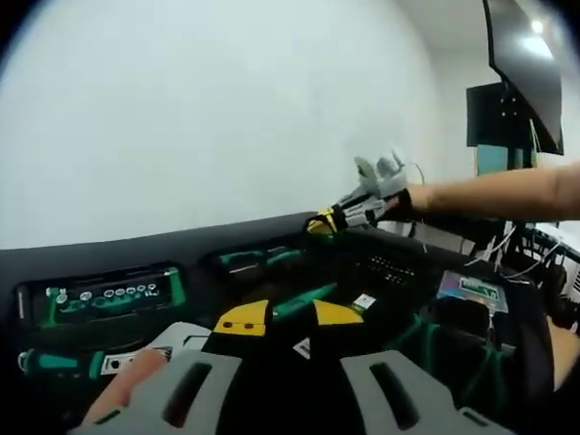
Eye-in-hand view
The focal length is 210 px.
Question: Of the spot at pixel (334, 98) and the plain white wall at (194, 103), which has the smaller depth?
Answer: the plain white wall at (194, 103)

Question: I want to know how far the spot at pixel (417, 168) is from the spot at pixel (133, 176).
Answer: approximately 1469 millimeters

Question: Do you have the toolbox in sight? Return a boolean.
Answer: true

Question: is the spot at pixel (232, 251) further away than 200 millimeters from cam
Return a boolean.
Answer: true

